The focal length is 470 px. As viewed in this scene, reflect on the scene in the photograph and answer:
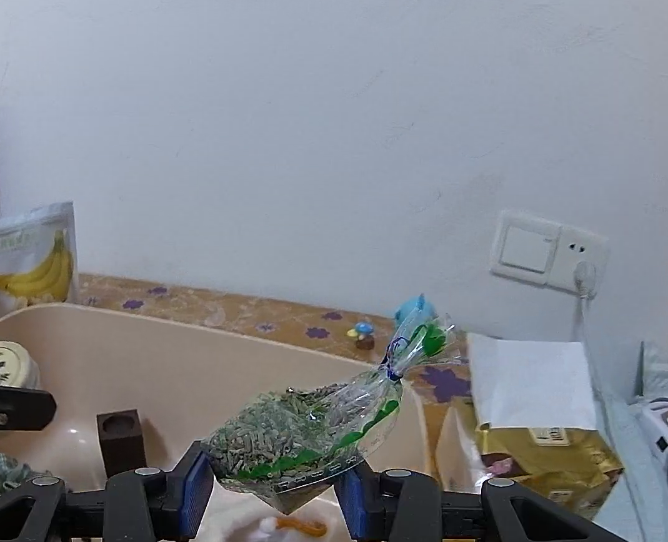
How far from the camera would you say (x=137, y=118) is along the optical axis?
0.589 meters

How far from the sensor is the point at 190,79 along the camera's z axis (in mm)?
568

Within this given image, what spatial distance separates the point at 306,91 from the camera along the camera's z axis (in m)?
0.566

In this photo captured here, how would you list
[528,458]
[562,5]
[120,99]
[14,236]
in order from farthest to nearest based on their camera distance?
[120,99], [562,5], [14,236], [528,458]

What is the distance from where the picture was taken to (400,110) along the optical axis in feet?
1.853

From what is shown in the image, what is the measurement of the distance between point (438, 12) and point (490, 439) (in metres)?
0.494

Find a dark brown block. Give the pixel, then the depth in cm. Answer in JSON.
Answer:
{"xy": [120, 431], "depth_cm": 29.0}

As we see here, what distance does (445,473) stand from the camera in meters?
0.344

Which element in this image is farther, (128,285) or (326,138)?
(128,285)

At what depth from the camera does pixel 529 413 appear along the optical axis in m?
0.339

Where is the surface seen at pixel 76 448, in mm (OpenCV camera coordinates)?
(-208, 139, 317)

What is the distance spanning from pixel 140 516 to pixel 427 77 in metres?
0.580

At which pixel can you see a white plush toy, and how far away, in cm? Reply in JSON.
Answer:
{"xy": [273, 537], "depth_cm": 22.9}

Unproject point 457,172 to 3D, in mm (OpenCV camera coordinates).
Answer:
(160, -130, 584)

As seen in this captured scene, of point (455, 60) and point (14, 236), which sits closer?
point (14, 236)

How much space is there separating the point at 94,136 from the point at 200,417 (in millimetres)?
488

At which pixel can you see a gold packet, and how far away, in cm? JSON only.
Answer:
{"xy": [542, 456], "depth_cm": 29.7}

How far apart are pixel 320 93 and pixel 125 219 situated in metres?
0.331

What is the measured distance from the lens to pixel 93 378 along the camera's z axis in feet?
1.053

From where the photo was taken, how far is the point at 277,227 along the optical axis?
2.057 ft
